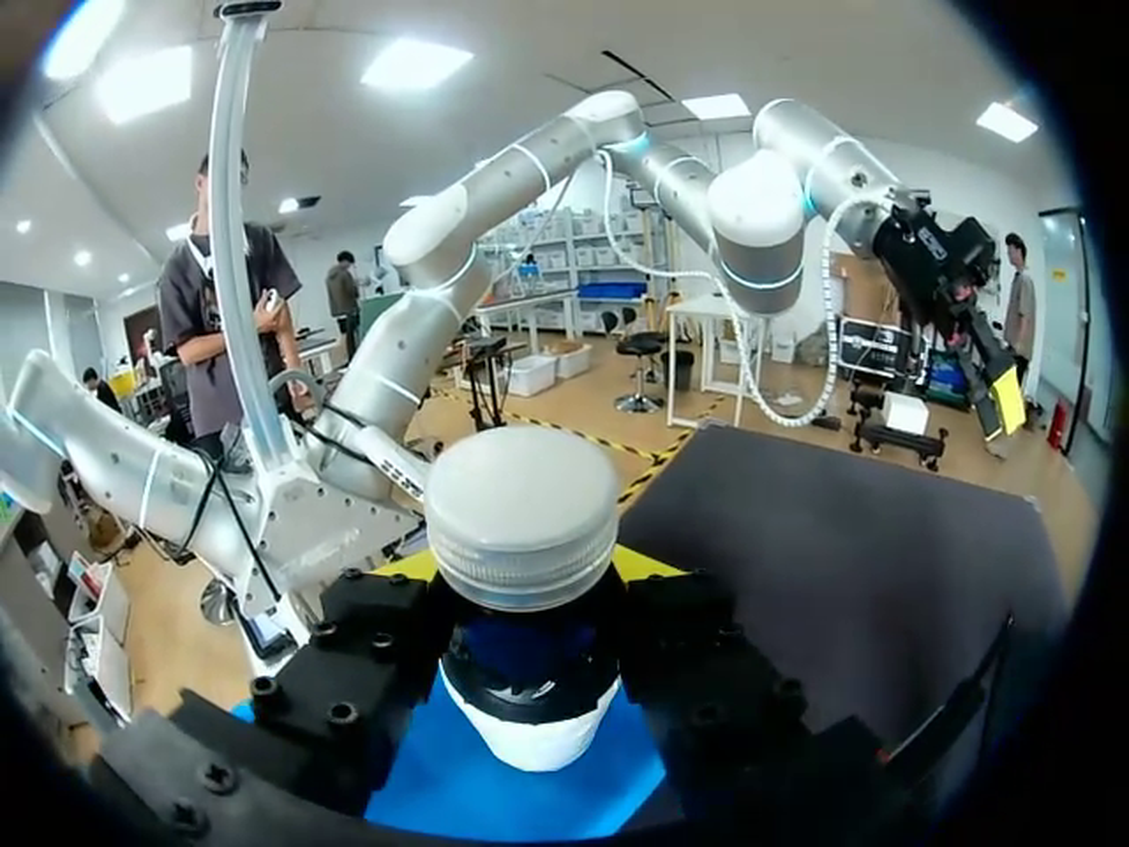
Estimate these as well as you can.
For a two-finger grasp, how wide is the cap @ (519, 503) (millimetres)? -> 39 mm
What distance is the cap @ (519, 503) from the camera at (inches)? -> 2.9 in
